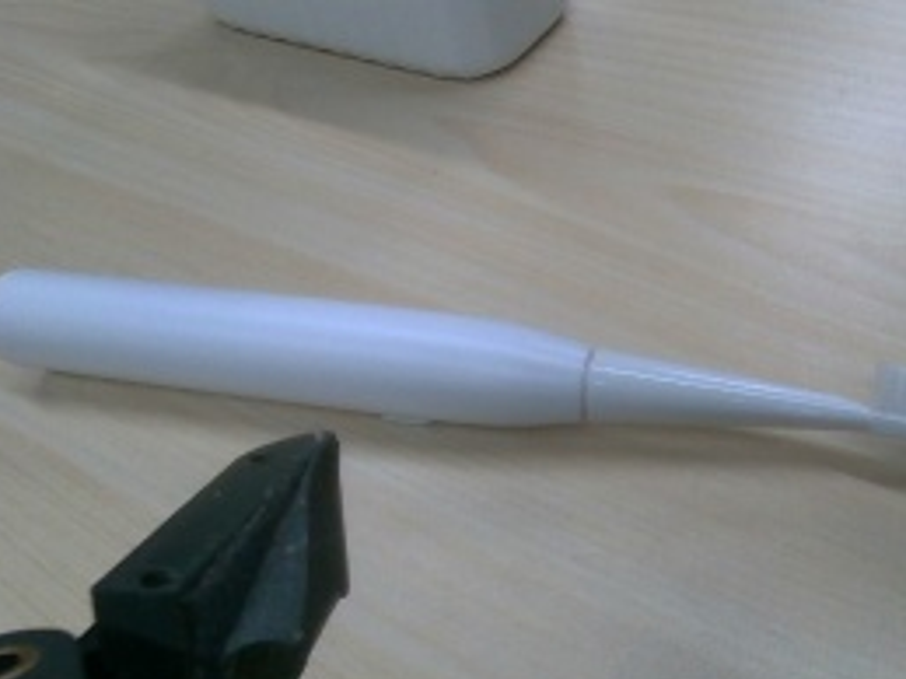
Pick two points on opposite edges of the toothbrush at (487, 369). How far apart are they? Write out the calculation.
Real size ≈ 2.3 cm
Opposite edges: (482, 425), (493, 320)
Size in the image = √((493 − 482)² + (425 − 320)²) = 106 px
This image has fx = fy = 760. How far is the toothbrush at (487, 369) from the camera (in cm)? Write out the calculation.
Distance from the camera = focal length × real size / size in the image = 760 × 2.3 / 106 = 16.5 cm
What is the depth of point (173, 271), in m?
0.220
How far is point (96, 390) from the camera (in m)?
0.197
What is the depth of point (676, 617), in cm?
14.9
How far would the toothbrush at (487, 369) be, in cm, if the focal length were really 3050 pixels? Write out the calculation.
Distance from the camera = focal length × real size / size in the image = 3050 × 2.3 / 106 = 66.2 cm
